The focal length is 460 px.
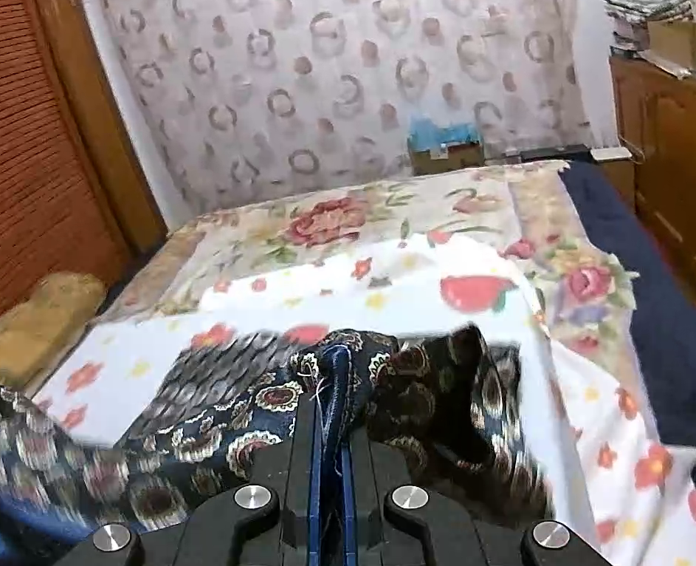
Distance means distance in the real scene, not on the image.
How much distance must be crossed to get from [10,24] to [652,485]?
169.7 cm

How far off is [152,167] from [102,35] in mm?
779

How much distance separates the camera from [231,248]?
4.141 ft

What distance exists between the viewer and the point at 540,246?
0.866 m

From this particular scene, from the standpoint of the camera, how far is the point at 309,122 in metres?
1.991

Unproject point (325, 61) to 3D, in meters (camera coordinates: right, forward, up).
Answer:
(-0.094, 1.832, 0.962)

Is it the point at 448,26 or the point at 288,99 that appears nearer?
the point at 448,26

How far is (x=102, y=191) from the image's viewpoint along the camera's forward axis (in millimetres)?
1324

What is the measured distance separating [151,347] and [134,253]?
119.4 cm

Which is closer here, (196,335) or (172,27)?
(196,335)

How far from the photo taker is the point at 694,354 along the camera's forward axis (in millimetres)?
511

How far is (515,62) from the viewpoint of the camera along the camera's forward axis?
5.444 feet

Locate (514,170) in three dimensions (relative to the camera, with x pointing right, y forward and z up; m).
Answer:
(0.496, 1.274, 0.335)

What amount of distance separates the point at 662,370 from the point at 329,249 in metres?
0.788

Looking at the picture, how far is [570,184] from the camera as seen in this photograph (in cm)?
109.9

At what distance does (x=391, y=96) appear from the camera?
187.2 centimetres

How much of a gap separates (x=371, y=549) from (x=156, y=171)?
2479mm

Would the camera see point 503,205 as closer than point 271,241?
Yes

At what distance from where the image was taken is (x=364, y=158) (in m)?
2.041

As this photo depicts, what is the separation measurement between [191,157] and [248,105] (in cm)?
43.4

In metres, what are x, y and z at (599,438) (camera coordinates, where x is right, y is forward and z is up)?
(0.283, 0.436, -0.171)

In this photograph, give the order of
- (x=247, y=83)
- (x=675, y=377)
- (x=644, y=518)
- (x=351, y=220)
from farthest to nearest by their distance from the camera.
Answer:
(x=247, y=83) → (x=351, y=220) → (x=675, y=377) → (x=644, y=518)

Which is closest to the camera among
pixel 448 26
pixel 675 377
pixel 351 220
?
pixel 675 377
